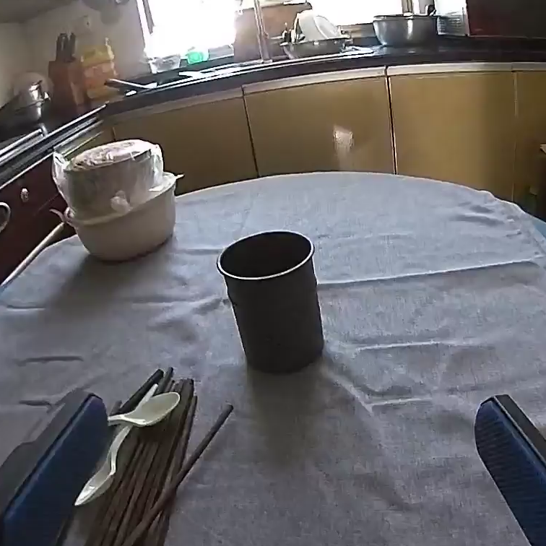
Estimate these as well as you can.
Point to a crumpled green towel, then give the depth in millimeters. I can't answer that: there isn't a crumpled green towel in the photo.
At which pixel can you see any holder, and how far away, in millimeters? (274, 298), 344 mm
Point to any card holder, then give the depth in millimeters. No card holder in view, so I can't say.
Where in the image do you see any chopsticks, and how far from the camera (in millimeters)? (136, 508), 274 mm
